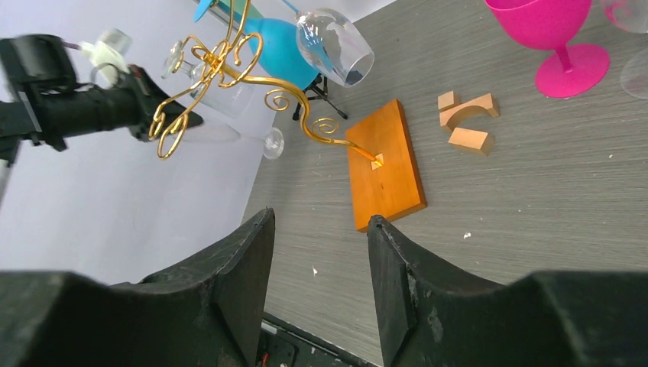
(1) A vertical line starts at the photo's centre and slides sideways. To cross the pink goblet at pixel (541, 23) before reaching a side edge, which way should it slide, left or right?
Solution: right
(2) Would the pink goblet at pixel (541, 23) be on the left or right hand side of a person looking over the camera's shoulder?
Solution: right
